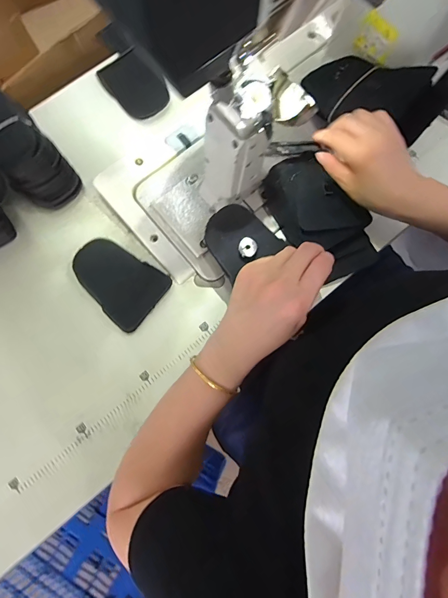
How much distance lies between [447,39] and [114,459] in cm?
69.0

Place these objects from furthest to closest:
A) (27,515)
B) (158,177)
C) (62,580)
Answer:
(62,580) > (158,177) > (27,515)

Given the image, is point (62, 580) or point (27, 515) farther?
point (62, 580)

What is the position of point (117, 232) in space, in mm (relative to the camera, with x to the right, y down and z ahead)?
(-152, -96, 508)

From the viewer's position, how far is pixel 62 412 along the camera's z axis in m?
0.449

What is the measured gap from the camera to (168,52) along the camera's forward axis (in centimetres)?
23.3

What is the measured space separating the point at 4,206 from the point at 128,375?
31.8 centimetres

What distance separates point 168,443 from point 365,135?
37.8 centimetres

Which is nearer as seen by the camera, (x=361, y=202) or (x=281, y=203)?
(x=361, y=202)

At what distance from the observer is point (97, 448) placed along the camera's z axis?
1.432 feet

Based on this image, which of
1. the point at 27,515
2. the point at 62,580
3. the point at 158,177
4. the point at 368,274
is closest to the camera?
the point at 27,515

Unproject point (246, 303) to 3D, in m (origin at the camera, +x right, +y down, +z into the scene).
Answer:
(0.020, 0.004, 0.321)

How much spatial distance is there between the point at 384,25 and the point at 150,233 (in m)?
0.397

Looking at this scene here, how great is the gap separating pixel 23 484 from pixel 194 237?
0.373 meters

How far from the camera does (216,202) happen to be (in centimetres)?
48.1

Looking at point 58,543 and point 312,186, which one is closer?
point 312,186

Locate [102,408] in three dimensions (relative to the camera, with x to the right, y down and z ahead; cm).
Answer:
(-15.4, 13.8, 44.8)

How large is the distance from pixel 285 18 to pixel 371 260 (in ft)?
1.003

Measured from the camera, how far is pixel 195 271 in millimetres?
488

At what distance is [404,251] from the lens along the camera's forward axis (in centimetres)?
83.6

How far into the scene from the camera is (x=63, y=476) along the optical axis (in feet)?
1.416

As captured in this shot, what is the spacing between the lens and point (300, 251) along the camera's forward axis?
1.051 feet

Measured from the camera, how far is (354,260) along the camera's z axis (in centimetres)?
47.3
